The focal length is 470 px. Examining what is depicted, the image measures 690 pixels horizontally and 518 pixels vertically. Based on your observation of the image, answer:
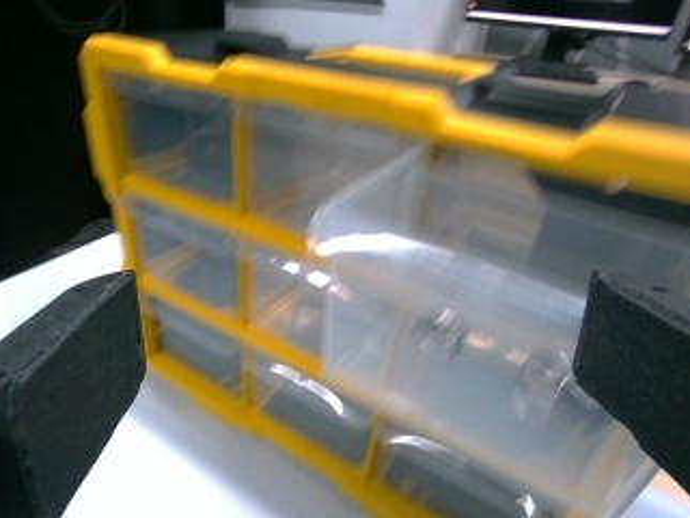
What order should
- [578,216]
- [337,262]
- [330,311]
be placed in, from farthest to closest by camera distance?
[578,216], [330,311], [337,262]

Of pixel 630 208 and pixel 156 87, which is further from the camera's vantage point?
pixel 156 87

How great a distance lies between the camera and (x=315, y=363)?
33.4 centimetres

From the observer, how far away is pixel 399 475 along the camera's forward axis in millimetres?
346

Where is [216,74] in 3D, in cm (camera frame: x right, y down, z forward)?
(-7.4, -10.6, 26.3)

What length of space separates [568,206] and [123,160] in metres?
0.31

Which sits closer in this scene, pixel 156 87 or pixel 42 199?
pixel 156 87

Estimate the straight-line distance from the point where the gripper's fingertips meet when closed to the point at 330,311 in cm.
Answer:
6.8

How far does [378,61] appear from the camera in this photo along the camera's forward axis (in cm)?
34.1

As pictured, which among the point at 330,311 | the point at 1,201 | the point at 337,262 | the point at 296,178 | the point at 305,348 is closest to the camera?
the point at 337,262

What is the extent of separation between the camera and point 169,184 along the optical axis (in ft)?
1.13

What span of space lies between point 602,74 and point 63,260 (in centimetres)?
173.2

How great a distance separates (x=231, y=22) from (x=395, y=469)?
160.8 centimetres

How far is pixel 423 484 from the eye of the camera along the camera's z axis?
339 mm

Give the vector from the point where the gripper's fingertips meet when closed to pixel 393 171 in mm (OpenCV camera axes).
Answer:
(18, -42, 81)

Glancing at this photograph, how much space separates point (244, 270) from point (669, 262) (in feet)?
0.80

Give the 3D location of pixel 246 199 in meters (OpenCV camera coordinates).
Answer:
(-0.065, -0.039, 0.307)

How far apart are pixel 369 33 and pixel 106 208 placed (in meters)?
1.06

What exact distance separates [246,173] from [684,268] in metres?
0.23

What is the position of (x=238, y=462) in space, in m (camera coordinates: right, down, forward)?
(-0.091, 0.173, 0.393)

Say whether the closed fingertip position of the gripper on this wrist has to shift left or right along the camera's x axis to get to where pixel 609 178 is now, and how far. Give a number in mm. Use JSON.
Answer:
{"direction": "right", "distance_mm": 100}

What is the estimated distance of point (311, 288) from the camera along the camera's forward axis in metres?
0.31

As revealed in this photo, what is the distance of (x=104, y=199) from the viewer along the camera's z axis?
5.236 feet

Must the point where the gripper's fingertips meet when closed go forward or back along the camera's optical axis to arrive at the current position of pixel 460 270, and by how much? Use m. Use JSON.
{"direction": "forward", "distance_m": 0.022}

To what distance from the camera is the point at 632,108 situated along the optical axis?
222mm

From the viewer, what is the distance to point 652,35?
4.751 ft

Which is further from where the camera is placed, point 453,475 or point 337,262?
point 453,475
